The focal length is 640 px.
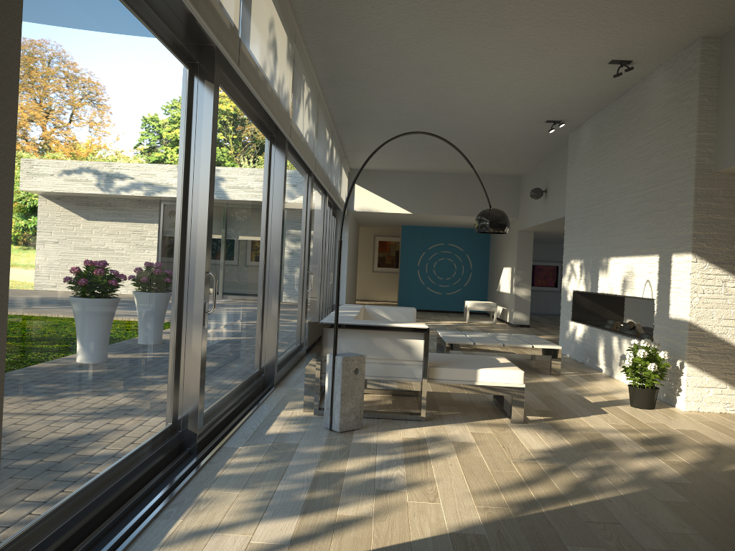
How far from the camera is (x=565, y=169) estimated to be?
9564 millimetres

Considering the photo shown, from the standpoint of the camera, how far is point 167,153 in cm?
315

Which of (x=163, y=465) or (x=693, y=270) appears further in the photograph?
(x=693, y=270)

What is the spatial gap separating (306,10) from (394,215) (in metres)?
8.68

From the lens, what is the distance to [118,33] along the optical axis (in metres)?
2.53

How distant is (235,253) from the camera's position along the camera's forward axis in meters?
4.30

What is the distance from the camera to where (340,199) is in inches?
440

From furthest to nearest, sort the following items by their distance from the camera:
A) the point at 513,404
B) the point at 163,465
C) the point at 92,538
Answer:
the point at 513,404 > the point at 163,465 > the point at 92,538

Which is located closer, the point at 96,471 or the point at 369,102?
the point at 96,471

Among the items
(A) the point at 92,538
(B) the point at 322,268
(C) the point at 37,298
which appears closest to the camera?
(C) the point at 37,298

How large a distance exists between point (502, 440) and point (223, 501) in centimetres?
192

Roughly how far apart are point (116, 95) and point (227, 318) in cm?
190

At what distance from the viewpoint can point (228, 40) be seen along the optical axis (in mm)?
3254

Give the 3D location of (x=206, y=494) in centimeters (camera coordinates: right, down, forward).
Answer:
(-71, 101, 281)

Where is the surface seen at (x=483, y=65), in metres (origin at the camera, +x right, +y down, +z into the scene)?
(1.12, -1.95, 6.16)

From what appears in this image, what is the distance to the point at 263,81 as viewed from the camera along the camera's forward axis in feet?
13.6

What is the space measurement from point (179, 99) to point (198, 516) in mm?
2025

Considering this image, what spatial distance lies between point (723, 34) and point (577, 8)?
135 cm

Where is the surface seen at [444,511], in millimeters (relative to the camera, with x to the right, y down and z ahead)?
(334, 1056, 2755)

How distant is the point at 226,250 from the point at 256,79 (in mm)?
1083

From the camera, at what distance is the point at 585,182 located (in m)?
8.05

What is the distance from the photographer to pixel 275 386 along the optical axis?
5334 mm

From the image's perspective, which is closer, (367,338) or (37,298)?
(37,298)
